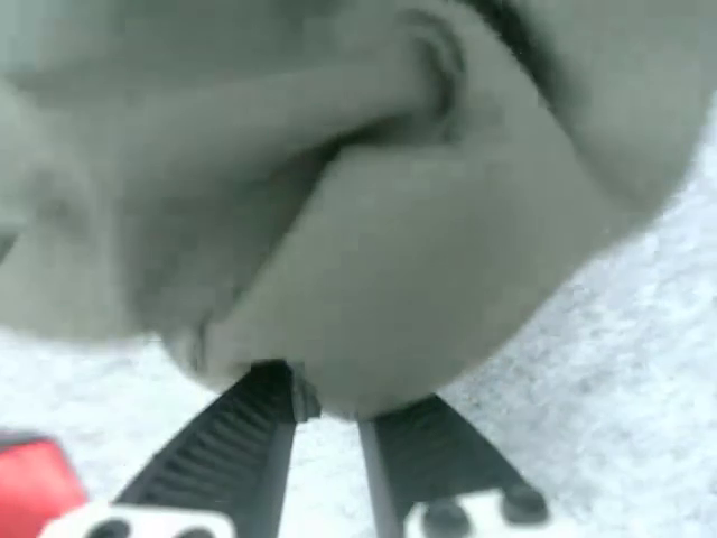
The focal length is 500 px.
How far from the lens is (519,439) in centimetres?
18.3

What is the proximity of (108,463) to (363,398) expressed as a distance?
121mm

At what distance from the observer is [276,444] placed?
0.317 ft

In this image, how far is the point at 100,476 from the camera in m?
0.186

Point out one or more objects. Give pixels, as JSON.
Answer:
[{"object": "olive shirt", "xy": [392, 224]}]

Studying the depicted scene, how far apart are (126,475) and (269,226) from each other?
0.121 metres

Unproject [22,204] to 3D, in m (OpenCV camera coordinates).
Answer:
(-0.087, -0.017, 0.132)

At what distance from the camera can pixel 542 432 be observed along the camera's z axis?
0.181 meters

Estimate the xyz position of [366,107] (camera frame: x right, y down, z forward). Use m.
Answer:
(0.002, -0.037, 0.114)

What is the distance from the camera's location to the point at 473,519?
0.073m

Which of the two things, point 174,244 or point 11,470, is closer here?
point 174,244

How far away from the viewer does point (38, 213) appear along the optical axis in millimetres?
132

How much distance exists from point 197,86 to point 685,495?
0.737 feet

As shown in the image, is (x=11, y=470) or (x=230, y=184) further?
(x=11, y=470)

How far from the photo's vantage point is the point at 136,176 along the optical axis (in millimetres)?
118

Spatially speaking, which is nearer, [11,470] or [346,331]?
[346,331]

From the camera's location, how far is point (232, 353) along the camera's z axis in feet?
0.427

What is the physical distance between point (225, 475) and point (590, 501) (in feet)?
0.547
